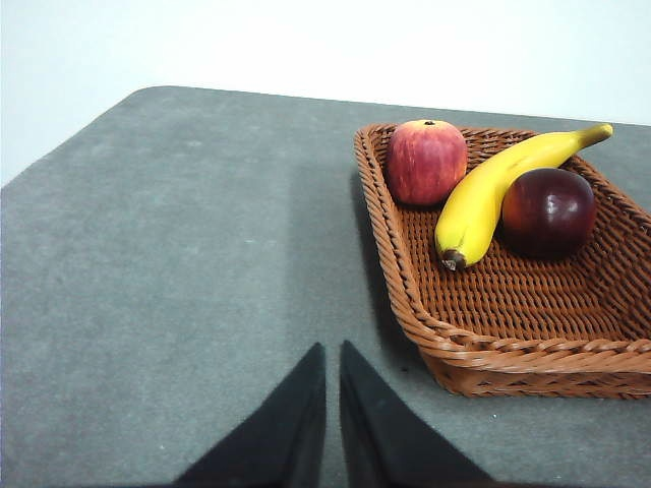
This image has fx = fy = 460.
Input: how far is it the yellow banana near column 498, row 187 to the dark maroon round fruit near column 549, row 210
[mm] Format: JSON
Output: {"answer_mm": 48}
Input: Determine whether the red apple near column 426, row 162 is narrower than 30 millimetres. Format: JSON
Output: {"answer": false}
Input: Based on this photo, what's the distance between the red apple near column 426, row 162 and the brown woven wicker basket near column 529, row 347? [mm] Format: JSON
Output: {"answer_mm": 201}
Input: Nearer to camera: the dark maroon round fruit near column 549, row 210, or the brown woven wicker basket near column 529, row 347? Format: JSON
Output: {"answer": "brown woven wicker basket"}
